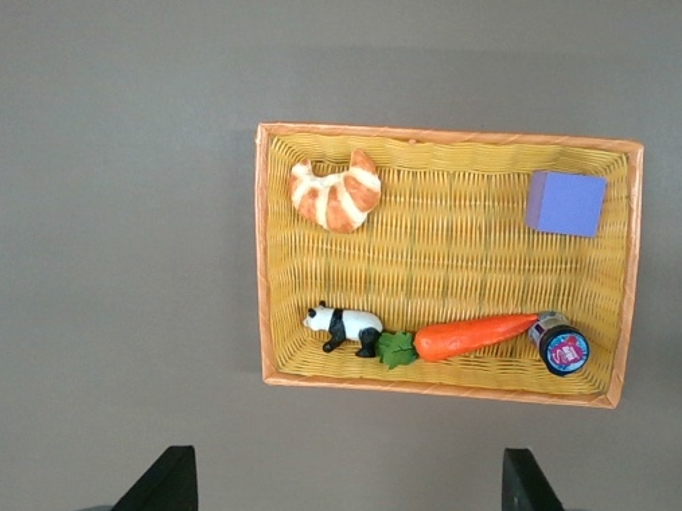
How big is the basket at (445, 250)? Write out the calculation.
Physical size ≈ 39.8 cm
Edges: (257, 253), (635, 274)
Apparent size = √((635 − 257)² + (274 − 253)²) = 379 px
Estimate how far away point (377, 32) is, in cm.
57.5
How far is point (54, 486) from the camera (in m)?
0.694
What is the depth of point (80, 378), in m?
0.665
